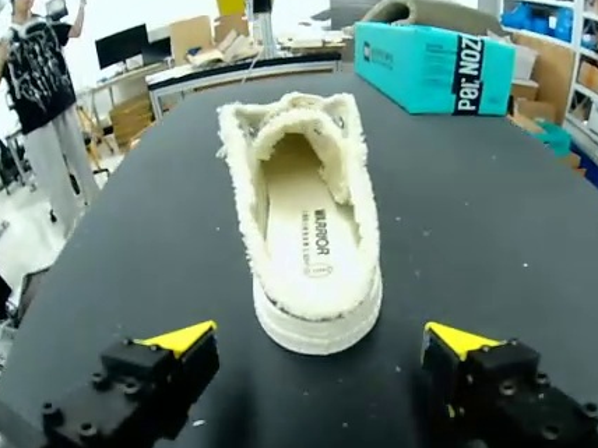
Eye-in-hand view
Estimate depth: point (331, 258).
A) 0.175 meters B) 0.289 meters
A)
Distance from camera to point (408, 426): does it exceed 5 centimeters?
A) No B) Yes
B)
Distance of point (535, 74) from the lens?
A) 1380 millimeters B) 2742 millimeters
A)
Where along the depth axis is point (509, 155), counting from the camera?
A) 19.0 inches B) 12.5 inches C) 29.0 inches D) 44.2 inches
B)
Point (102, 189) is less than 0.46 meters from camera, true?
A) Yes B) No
A)
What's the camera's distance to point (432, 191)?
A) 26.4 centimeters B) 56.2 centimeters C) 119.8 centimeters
A)
